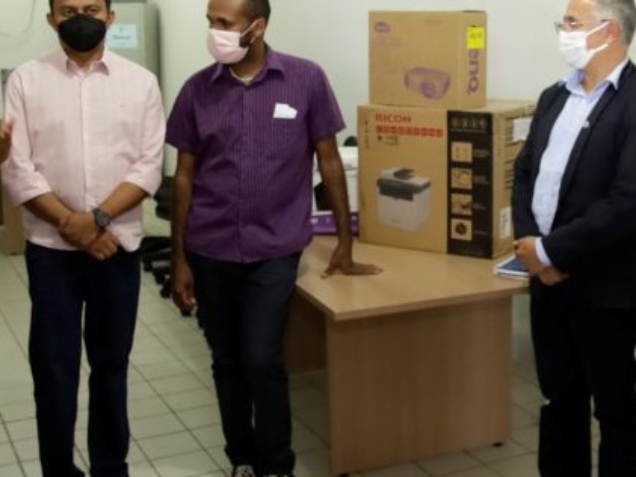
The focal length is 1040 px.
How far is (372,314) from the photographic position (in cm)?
303

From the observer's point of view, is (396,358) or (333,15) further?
(333,15)

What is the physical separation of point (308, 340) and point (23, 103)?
71.2 inches

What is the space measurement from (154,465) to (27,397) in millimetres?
958

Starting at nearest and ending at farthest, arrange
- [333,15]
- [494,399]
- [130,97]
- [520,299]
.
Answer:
1. [130,97]
2. [494,399]
3. [520,299]
4. [333,15]

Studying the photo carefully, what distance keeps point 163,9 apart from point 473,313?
628 cm

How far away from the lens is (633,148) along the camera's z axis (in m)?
2.60

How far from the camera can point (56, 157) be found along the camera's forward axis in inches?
118

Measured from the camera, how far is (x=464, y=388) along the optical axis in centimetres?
355

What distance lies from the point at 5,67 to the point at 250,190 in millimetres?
6569

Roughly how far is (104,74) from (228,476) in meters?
1.40

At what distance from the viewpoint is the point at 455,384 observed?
139 inches

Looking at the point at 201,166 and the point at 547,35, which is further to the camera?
the point at 547,35

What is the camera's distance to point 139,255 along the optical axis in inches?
125

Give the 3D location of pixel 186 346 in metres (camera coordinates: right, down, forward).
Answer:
(-0.61, 0.50, 4.93)

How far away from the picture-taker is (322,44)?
20.2ft

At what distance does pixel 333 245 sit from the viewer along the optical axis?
12.5 feet

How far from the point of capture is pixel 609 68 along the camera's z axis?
2.71 metres

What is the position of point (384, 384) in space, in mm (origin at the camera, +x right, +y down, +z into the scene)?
(222, 484, 3444)

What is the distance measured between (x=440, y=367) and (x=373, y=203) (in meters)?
0.65

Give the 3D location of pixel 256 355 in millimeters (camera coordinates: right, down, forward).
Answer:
(-183, 351, 3151)

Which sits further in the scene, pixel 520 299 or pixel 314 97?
pixel 520 299

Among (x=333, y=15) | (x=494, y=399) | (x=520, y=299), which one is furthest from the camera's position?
(x=333, y=15)
